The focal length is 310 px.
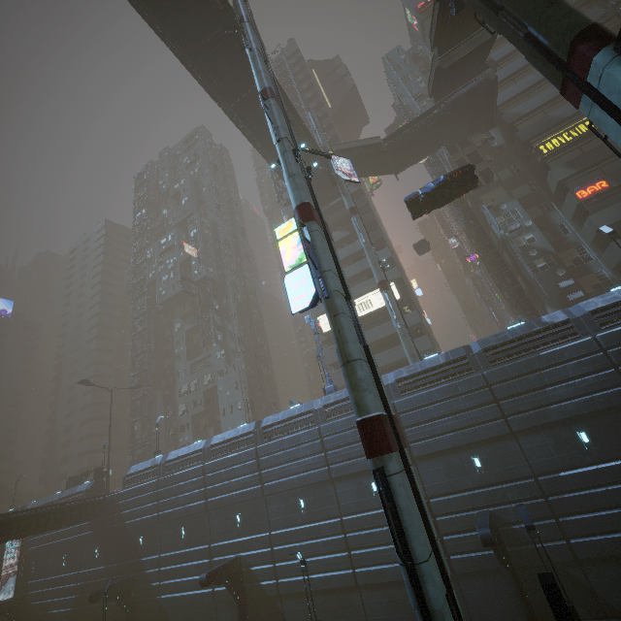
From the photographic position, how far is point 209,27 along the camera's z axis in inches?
961

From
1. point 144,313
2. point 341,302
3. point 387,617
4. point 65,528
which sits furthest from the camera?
point 144,313

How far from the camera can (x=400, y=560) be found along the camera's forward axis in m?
8.02

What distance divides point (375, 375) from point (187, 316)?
5208cm

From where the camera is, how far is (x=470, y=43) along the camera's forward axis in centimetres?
2478

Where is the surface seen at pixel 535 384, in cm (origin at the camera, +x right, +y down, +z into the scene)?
(1298, 429, 1794)

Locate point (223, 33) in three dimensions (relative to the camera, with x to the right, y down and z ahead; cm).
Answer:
(-675, -2154, 2414)

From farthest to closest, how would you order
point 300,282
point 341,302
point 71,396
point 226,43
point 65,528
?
point 71,396
point 65,528
point 226,43
point 300,282
point 341,302

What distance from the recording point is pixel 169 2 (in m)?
22.7

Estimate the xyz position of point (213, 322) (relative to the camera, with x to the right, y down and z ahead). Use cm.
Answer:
(-1536, 193, 4941)

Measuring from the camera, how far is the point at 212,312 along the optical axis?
50156 millimetres

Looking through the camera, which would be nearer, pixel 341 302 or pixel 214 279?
pixel 341 302

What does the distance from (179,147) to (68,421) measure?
66.8 metres

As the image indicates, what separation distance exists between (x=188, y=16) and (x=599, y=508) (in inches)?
1600

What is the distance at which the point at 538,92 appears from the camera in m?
33.1

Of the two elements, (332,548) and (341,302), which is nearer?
(341,302)

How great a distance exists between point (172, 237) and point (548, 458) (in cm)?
6411

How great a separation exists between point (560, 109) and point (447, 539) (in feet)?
131

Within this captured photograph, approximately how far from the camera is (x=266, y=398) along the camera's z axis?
5047 cm

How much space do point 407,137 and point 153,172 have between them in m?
68.3

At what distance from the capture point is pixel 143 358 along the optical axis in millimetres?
59406

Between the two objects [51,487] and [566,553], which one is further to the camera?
[51,487]

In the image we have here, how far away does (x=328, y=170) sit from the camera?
35.9 m
